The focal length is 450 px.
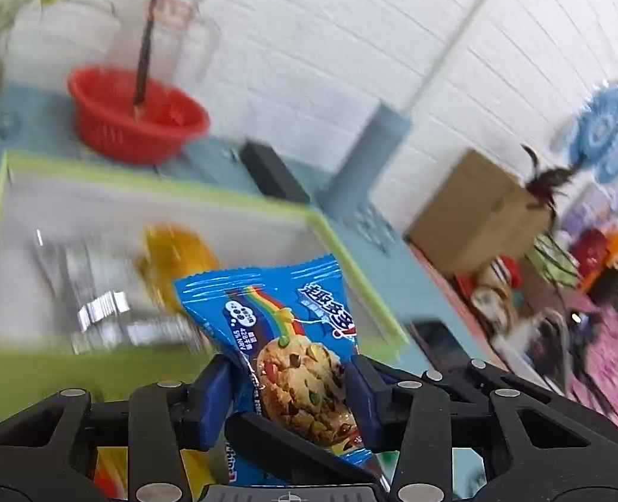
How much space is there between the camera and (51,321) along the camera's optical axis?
27.3 cm

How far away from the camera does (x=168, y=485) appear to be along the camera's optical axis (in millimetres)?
62

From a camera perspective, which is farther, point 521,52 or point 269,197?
point 521,52

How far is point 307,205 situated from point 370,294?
0.888 feet

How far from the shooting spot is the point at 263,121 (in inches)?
27.82

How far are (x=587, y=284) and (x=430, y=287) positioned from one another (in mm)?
1351

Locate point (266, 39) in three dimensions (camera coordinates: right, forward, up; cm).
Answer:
(-6.1, 61.0, 31.6)

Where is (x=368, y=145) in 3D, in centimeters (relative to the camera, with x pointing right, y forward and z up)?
(8.7, 62.7, 15.2)

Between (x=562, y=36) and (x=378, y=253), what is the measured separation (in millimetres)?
697

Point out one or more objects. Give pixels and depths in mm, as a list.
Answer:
- blue cookie packet (286, 328): 146 mm
- silvery packet (96, 298): 245 mm
- grey cylinder (364, 155): 634 mm
- yellow packet (179, 250): 321 mm
- red basket (140, 126): 444 mm

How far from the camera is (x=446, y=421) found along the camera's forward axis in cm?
8.1

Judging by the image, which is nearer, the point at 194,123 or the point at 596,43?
the point at 194,123

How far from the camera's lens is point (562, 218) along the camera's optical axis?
1328 millimetres

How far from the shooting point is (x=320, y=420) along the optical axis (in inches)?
5.25

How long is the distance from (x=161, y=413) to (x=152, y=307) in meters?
0.192

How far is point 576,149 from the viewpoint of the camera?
1.103 metres

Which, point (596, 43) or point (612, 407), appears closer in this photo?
point (596, 43)

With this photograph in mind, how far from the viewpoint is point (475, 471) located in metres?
0.381
